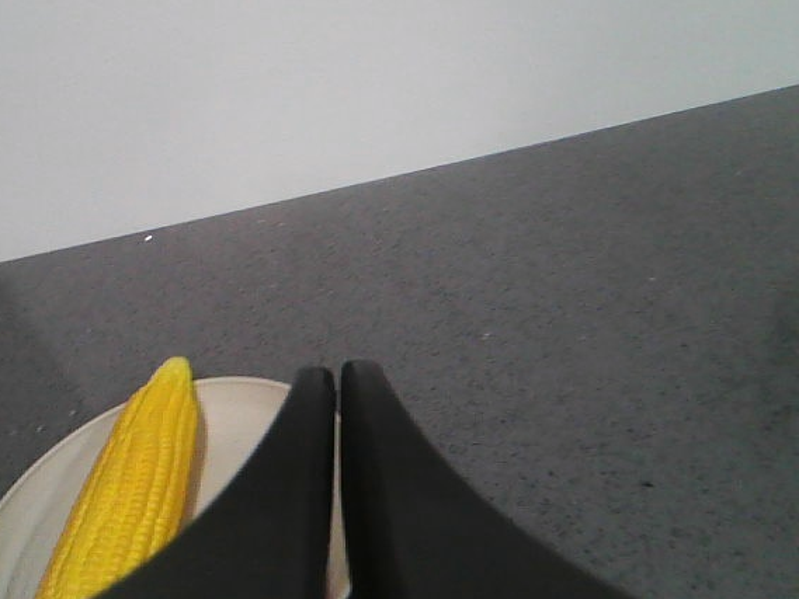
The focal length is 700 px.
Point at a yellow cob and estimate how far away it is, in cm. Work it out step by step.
Pixel: (127, 512)
Opposite edges: (91, 472), (181, 514)
Size in the image = sqrt((181 - 91)**2 + (514 - 472)**2) = 99 px
True size ~ 4.7 cm
Depth = focal length * true size / size in the image = 700 * 4.7 / 99 = 33.2 cm
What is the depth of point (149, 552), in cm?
30.4
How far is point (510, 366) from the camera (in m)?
0.41
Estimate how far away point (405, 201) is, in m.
0.60
